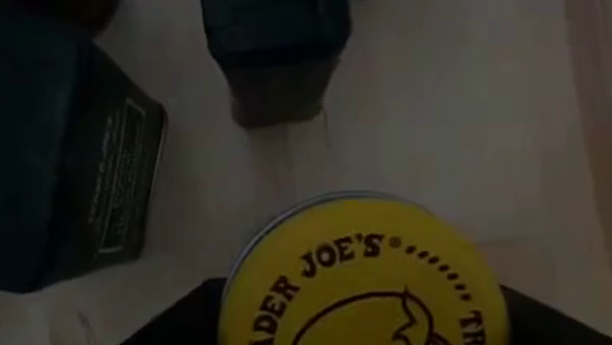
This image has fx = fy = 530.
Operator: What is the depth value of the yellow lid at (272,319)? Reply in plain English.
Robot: The yellow lid at (272,319) lies at roughly 78 mm from the camera.
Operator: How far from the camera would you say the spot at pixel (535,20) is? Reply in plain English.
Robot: The spot at pixel (535,20) has a depth from the camera of 204 mm.
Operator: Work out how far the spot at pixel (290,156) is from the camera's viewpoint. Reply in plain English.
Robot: The image puts the spot at pixel (290,156) at a depth of 193 mm.
